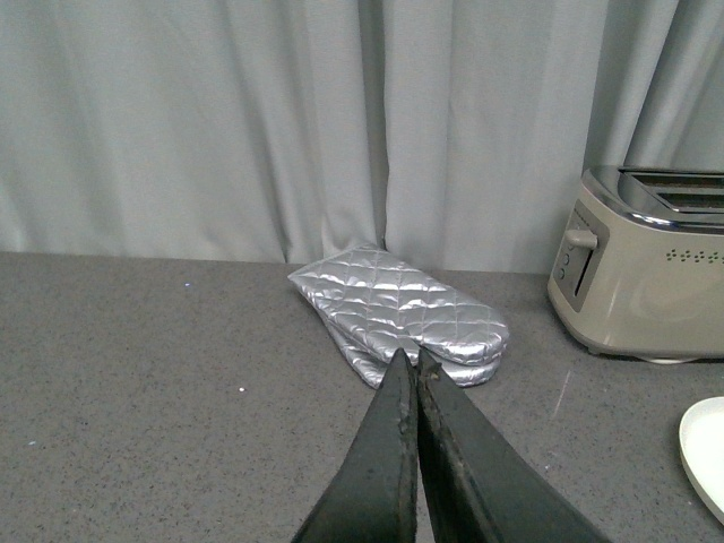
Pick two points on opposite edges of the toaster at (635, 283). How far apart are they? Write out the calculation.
True span ≈ 21.7 cm
Edges: (635, 169), (635, 356)
Span in the image = 356 - 169 = 187 px
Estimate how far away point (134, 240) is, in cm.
67.7
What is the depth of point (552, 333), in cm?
56.8
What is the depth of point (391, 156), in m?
0.58
